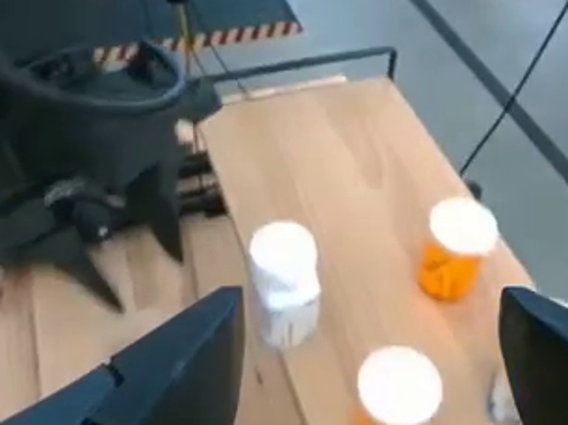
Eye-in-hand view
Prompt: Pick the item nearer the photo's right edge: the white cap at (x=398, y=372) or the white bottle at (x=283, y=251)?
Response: The white cap

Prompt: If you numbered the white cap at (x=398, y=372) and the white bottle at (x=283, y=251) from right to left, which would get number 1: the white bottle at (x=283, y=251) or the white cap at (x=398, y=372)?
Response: The white cap

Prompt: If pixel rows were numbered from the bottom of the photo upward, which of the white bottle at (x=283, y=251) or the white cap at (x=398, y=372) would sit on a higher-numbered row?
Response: The white bottle

